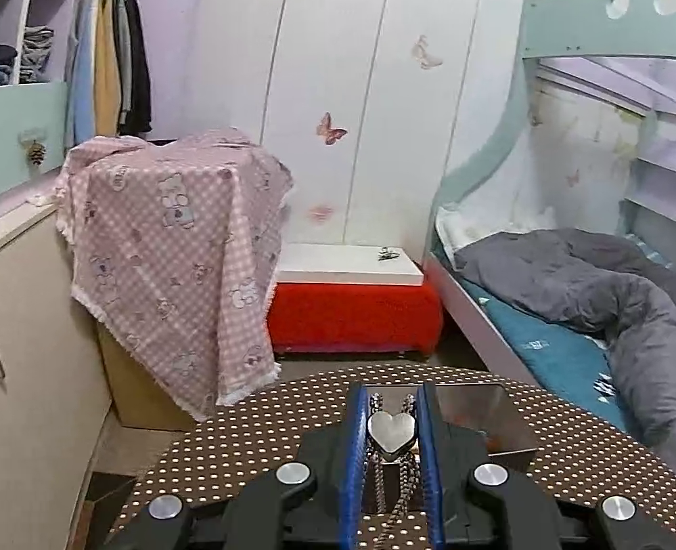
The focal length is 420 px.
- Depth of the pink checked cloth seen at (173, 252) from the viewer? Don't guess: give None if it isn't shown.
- The depth is 967 millimetres.
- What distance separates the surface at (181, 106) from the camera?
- Approximately 1420 millimetres.
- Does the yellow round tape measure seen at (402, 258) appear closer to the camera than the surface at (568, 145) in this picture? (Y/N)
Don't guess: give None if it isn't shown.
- None
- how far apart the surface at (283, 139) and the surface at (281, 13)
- I'd say 520 millimetres.
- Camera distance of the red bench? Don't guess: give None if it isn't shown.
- It's 1540 millimetres away.
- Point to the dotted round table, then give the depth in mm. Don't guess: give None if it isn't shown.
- (254, 456), 347 millimetres
